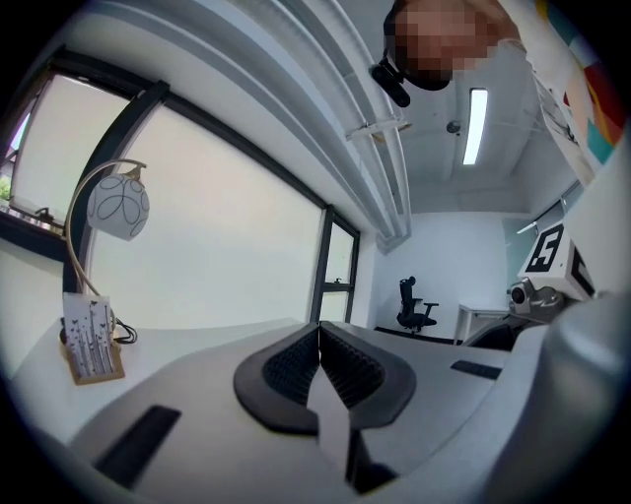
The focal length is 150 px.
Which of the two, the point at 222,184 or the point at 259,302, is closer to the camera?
the point at 222,184

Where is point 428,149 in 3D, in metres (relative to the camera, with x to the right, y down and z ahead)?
(1.964, -1.800, 1.932)

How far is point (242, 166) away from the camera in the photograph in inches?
33.38

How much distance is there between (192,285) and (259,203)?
0.672m

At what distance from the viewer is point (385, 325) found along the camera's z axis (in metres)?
2.582

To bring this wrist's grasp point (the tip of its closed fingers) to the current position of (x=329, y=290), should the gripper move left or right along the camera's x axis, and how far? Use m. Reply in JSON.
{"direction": "right", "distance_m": 0.150}

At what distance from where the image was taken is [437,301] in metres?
2.161

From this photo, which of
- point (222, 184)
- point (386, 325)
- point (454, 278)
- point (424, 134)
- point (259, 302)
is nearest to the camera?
point (222, 184)

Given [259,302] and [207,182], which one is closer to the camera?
[207,182]

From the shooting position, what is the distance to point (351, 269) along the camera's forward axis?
2.205 metres

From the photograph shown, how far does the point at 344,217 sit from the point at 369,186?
509mm

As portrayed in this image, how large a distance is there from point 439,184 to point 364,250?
2.423 m

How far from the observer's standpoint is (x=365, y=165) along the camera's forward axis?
46.28 inches

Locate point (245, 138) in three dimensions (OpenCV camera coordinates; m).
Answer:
(-0.460, -0.734, 0.771)

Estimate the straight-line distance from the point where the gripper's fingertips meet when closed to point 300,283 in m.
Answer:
1.268

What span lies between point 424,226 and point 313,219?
2461mm

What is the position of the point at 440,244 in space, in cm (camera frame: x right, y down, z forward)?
(234.1, -12.9, 233.8)

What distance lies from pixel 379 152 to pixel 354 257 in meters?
1.838

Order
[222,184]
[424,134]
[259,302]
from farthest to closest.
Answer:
[424,134], [259,302], [222,184]

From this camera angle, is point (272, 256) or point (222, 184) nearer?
point (222, 184)

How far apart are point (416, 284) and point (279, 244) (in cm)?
261.7

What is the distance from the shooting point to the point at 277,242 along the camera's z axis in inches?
44.18

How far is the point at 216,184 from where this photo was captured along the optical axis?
2.391 feet

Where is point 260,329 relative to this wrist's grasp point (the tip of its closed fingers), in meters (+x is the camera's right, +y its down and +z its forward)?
(-0.228, 0.257, 0.422)

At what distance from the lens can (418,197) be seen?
275.8cm

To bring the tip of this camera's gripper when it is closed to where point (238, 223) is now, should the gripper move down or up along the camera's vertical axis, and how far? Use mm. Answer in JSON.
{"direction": "up", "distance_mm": 225}

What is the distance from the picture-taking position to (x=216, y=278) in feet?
2.471
